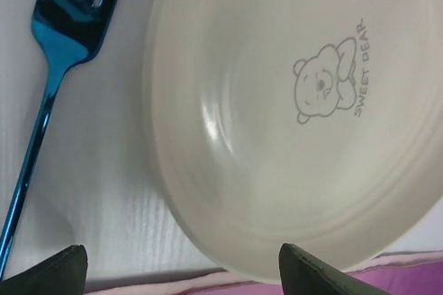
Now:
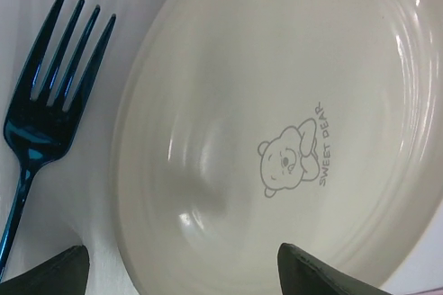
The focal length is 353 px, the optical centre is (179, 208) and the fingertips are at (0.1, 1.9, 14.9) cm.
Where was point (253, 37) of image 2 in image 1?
out of view
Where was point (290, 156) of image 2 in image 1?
[326, 78]
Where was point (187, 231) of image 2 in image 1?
[218, 154]
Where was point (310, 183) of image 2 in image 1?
[345, 111]
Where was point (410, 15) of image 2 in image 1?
out of view
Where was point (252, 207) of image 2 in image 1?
[284, 134]
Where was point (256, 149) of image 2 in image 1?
[291, 68]
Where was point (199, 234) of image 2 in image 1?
[228, 158]
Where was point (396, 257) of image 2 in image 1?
[428, 200]
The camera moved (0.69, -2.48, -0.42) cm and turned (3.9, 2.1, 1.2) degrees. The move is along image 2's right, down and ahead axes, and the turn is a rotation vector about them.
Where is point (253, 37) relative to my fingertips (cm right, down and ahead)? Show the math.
Match in image 1: out of view, so can't triangulate
Depth by eye: about 14.6 cm
Right of the camera = (x - centre x) * depth / focal length = (253 - 179) * 14.6 / 353 = 3.1 cm
Down from the camera = (y - centre y) * depth / focal length = (37 - 208) * 14.6 / 353 = -7.1 cm
From the fingertips = (right, down, depth) - fingertips = (3.1, -7.1, 14.6) - (0.1, 1.9, 14.9) = (3.0, -9.0, -0.3) cm
Would the fingertips close on that exact spot? no
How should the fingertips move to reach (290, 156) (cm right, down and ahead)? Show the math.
Match in image 1: (326, 78)
Lens distortion: small
Without the rotation = (326, 78) rotated by (-3.9, -2.1, -1.2) degrees = (306, 103)
Disparity in y = 103 - 156 = -53 px
Pixels from centre = 103 - 208 = -105 px
Depth = (focal length * move down - pixels from centre * move ahead) / disparity = (353 * (-2.48) - (-105) * (-0.42)) / (-53) = (-875.44 - 44.1) / (-53) = -919.54 / (-53) = 17.3 cm
Right of the camera = (x - centre x) * depth / focal length = (290 - 179) * 17.3 / 353 = 5.4 cm
Down from the camera = (y - centre y) * depth / focal length = (156 - 208) * 17.3 / 353 = -2.5 cm
From the fingertips = (right, down, depth) - fingertips = (5.4, -2.5, 17.3) - (0.1, 1.9, 14.9) = (5.3, -4.4, 2.4) cm
Would the fingertips close on that exact spot? no
